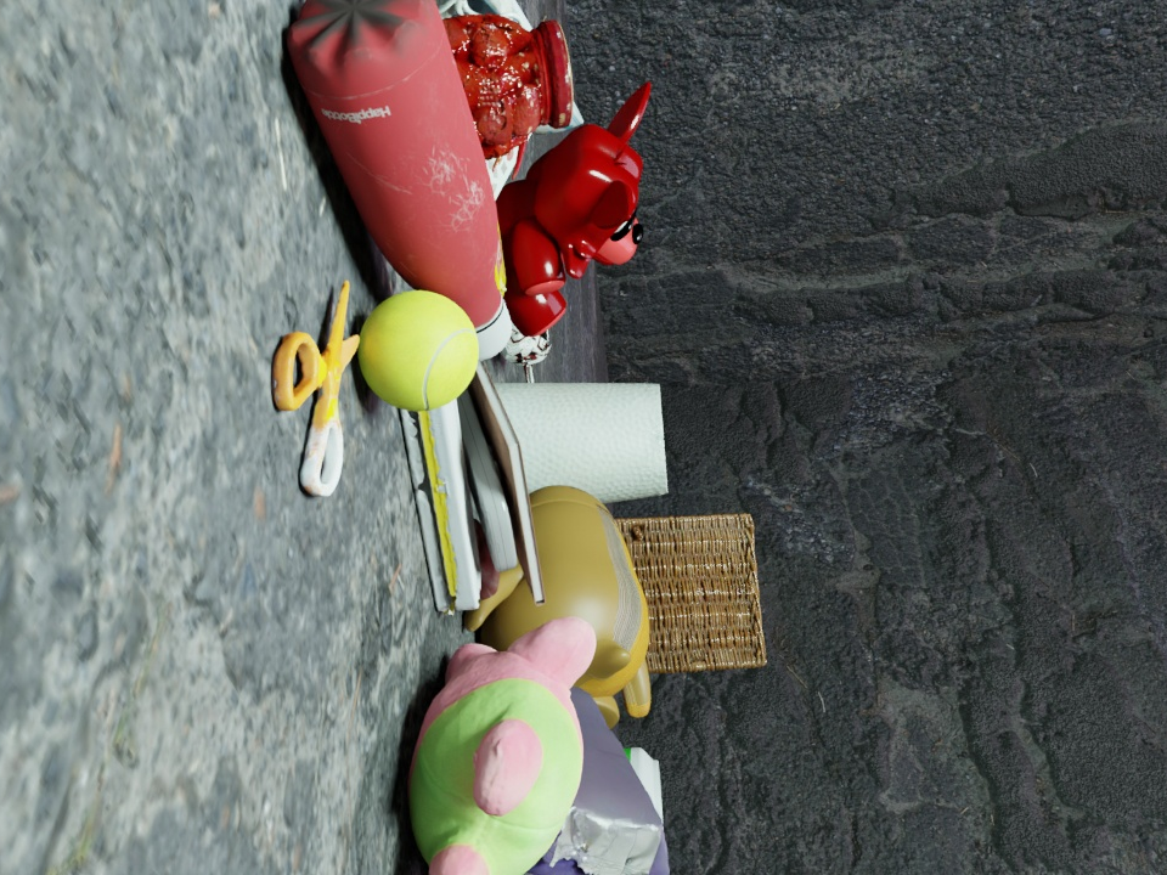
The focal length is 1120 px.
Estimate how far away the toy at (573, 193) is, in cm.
96.0
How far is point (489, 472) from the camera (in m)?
0.796
